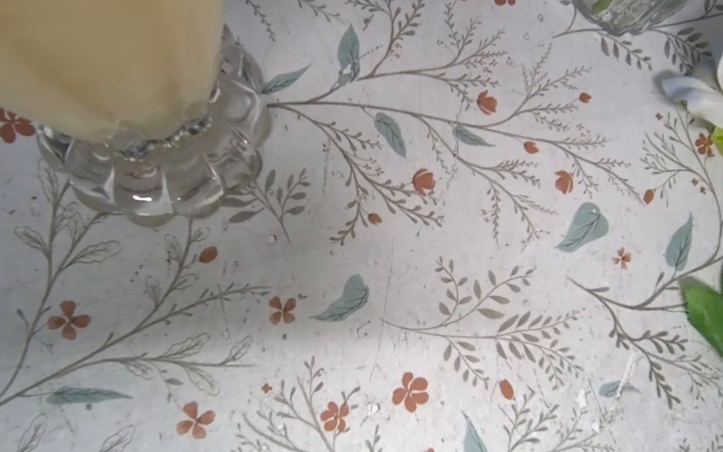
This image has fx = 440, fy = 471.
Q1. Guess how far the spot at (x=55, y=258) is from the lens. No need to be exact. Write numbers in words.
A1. seven inches

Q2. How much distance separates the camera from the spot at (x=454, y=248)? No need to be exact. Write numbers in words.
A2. eight inches

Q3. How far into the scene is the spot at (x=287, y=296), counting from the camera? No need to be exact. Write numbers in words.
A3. eight inches

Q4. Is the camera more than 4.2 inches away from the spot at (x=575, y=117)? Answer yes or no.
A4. yes

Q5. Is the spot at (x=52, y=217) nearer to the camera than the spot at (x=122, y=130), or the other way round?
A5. the spot at (x=122, y=130)

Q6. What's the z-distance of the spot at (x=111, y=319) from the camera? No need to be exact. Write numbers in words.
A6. seven inches

